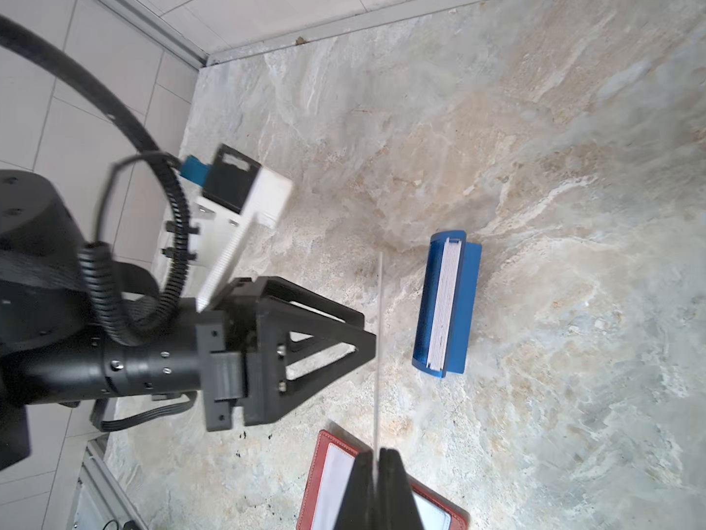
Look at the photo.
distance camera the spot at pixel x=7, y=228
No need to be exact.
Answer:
approximately 0.16 meters
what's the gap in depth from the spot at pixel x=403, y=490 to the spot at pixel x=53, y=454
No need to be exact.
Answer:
approximately 0.57 meters
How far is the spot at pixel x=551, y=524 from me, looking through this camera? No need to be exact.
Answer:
approximately 0.22 meters
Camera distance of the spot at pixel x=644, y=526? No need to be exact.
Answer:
approximately 0.19 meters
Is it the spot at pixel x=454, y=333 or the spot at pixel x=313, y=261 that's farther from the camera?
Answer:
the spot at pixel x=313, y=261
